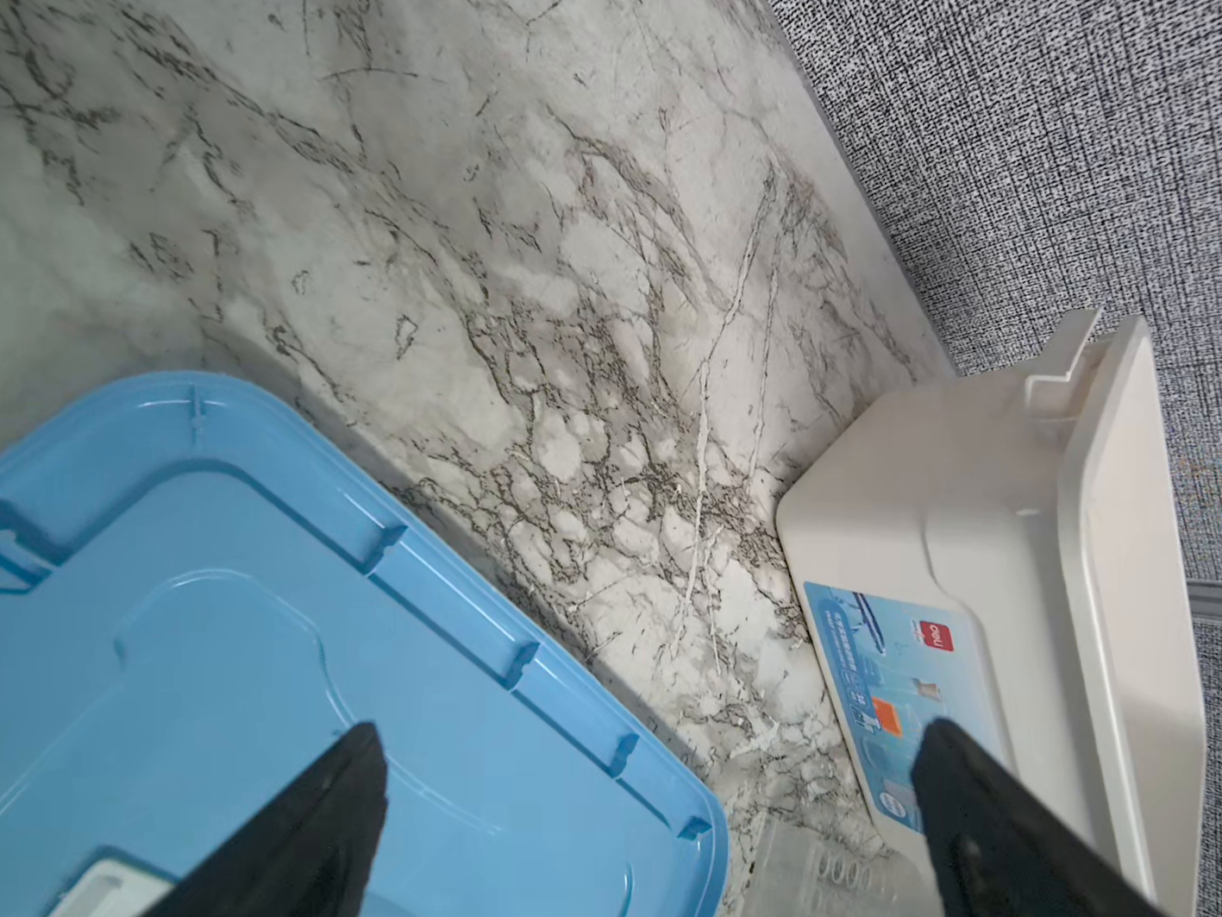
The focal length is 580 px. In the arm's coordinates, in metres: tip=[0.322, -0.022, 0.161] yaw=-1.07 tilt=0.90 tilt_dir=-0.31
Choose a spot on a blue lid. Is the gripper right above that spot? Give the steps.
Blue lid: pixel (81, 664)
Spot straight below the gripper: (356, 616)
Error right in the picture ≈ -0.069 m
Error up in the picture ≈ -0.002 m
Picture right, in the arm's axes = (cos(yaw), sin(yaw)) = (cos(-1.07), sin(-1.07)) = (0.480, -0.877)
Picture up, in the arm's axes = (-sin(yaw), cos(yaw)) = (0.877, 0.480)
Move = error right × picture right + error up × picture up = -0.069 × (0.480, -0.877) + (-0.002) × (0.877, 0.480) = (-0.035, 0.060) m
Target = tip + move = (0.322, -0.022) + (-0.035, 0.060) = (0.287, 0.038) m
Distance to move = √((-0.035)² + 0.060²) = 0.069 m
Lined up (within 0.02 m)? 0.069 ≥ 0.02, so no
